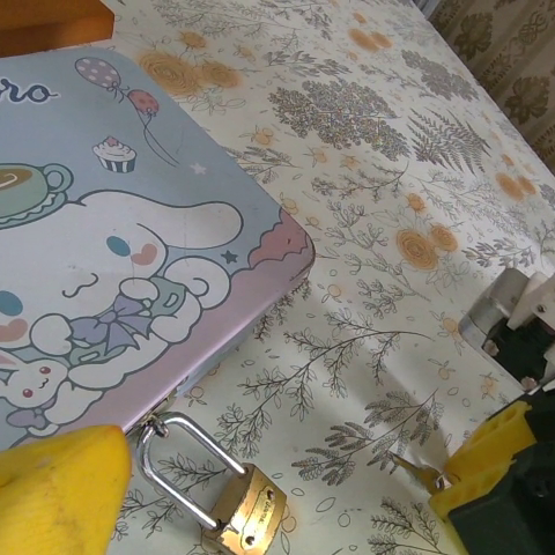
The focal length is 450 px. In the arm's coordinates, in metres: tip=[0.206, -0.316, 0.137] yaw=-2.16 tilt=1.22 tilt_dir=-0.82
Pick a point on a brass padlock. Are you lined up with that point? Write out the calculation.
Brass padlock: at (243, 510)
Going straight down, the gripper lands at: (207, 530)
Gap right in the picture: about 0.012 m
Gap up in the picture: about 0.008 m
Picture right, in the arm's axes = (cos(yaw), sin(yaw)) = (cos(-2.16), sin(-2.16)) = (-0.556, -0.831)
Picture up, in the arm's axes = (-sin(yaw), cos(yaw)) = (0.831, -0.556)
Move = gap right * picture right + gap up * picture up = 0.012 * (-0.556, -0.831) + 0.008 * (0.831, -0.556) = (0.000, -0.014) m
Goal = tip + move = (0.206, -0.316) + (0.000, -0.014) = (0.206, -0.330) m
Length of the move = sqrt(0.000^2 + (-0.014)^2) = 0.014 m
Lined up (within 0.02 m)? 0.014 < 0.02, so yes
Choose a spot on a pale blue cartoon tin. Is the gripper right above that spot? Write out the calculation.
Pale blue cartoon tin: at (95, 266)
Going straight down, the gripper lands at: (207, 530)
Gap right in the picture: about -0.062 m
Gap up in the picture: about 0.057 m
Picture right, in the arm's axes = (cos(yaw), sin(yaw)) = (cos(-2.16), sin(-2.16)) = (-0.556, -0.831)
Picture up, in the arm's axes = (-sin(yaw), cos(yaw)) = (0.831, -0.556)
Move = gap right * picture right + gap up * picture up = -0.062 * (-0.556, -0.831) + 0.057 * (0.831, -0.556) = (0.082, 0.020) m
Goal = tip + move = (0.206, -0.316) + (0.082, 0.020) = (0.288, -0.296) m
Length of the move = sqrt(0.082^2 + 0.020^2) = 0.084 m
Lined up (within 0.02 m)? 0.084 >= 0.02, so no
